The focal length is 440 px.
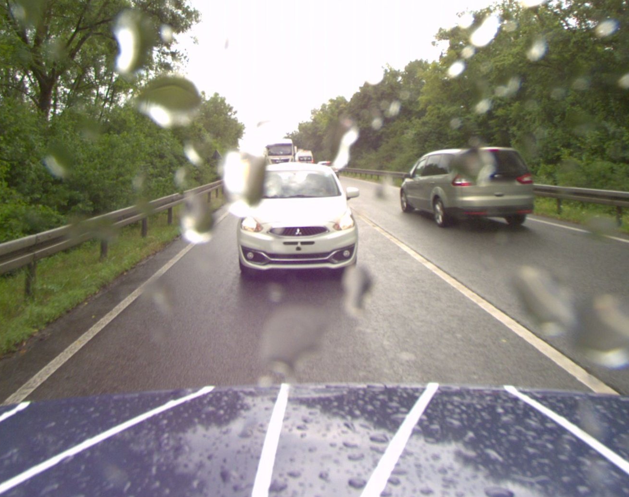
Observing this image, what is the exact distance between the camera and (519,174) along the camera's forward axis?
7.66 meters

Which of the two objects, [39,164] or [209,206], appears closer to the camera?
[39,164]

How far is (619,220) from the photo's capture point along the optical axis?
948 cm

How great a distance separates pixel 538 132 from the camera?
1671 centimetres

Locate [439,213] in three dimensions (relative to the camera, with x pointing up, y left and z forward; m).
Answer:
(0.79, -2.66, 9.58)

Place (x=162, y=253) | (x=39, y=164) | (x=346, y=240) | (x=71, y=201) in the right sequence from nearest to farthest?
(x=346, y=240), (x=162, y=253), (x=71, y=201), (x=39, y=164)

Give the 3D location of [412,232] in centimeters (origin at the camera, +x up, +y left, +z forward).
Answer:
(41, -214, 994)

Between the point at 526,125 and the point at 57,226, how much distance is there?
60.1ft

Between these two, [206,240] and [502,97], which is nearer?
[206,240]

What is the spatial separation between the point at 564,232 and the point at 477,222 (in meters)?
2.78

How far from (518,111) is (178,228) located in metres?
16.6

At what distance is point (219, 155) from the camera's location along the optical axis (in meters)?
31.4

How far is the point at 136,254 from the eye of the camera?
7.81 metres

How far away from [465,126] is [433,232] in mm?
18783

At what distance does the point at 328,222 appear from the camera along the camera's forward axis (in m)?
6.07

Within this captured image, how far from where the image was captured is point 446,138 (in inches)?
1093

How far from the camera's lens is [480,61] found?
80.2ft

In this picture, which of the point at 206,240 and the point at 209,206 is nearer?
the point at 206,240

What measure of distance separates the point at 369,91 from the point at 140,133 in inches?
1223

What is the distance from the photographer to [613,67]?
43.8ft

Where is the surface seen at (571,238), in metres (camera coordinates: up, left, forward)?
(0.24, -4.40, 7.92)

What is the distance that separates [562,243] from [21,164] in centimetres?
1019

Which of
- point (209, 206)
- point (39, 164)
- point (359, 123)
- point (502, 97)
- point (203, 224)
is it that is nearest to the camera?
point (39, 164)
